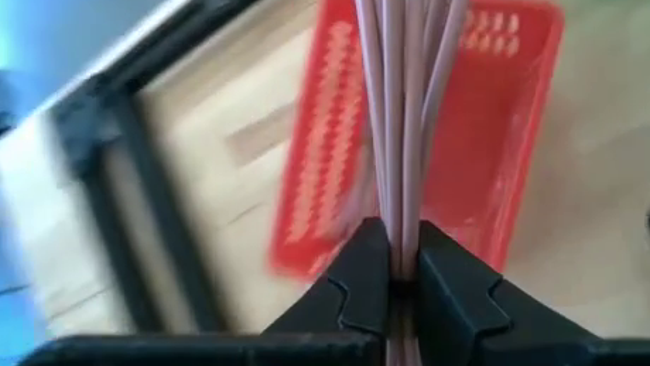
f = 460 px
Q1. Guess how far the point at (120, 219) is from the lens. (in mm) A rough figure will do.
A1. That's 353 millimeters.

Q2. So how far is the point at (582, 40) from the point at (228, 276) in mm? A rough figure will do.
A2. That's roughly 269 millimeters.

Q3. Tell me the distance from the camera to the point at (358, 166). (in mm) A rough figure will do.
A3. It's 242 millimeters away.

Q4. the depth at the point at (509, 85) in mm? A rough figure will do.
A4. It's roughly 225 millimeters from the lens.

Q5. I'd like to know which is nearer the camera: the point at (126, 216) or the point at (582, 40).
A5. The nearer one is the point at (582, 40).

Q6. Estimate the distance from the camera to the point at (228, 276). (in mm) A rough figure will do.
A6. Approximately 331 millimeters.

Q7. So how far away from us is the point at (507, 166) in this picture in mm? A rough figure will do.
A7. Roughly 225 millimeters.

